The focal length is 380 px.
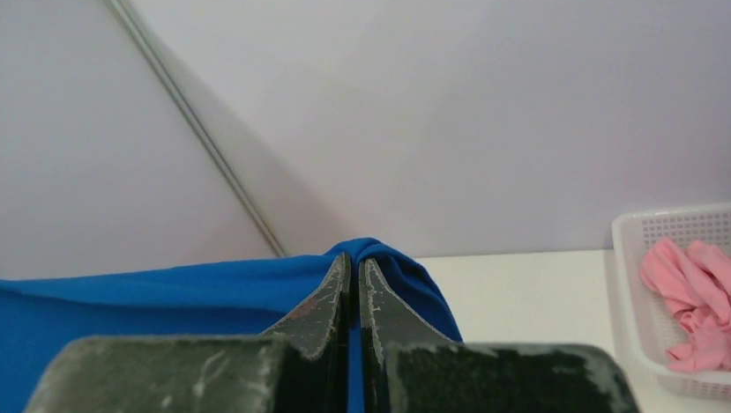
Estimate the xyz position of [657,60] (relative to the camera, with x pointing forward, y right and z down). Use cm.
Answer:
(58.7, 45.6, -22.9)

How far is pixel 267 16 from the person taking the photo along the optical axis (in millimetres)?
796

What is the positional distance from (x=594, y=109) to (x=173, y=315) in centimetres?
72.1

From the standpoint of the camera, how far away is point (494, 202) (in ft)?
2.81

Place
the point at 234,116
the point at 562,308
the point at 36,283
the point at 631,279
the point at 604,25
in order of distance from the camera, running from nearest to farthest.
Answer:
the point at 36,283 → the point at 604,25 → the point at 631,279 → the point at 562,308 → the point at 234,116

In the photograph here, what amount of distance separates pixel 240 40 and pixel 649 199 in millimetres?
913

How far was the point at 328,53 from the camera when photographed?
2.603ft

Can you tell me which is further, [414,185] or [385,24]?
[414,185]

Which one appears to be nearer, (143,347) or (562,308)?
(143,347)

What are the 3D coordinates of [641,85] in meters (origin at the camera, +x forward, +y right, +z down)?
(0.616, 0.452, -0.198)

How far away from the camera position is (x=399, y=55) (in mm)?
739

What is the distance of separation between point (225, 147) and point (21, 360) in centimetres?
91.0

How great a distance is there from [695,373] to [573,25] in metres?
0.53

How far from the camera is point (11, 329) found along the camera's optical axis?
0.776 ft

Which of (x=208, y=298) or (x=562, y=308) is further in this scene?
(x=562, y=308)

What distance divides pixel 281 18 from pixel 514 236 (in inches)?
27.70

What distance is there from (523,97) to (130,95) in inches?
35.36

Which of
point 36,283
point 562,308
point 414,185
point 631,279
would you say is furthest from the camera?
point 414,185

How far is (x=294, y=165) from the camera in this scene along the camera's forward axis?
1026 mm

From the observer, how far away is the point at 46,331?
0.23 meters

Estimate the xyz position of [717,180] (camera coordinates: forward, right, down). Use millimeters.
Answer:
(657, 616, -46)

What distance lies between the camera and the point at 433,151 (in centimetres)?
84.2

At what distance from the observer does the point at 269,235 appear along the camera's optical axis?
123.5 cm
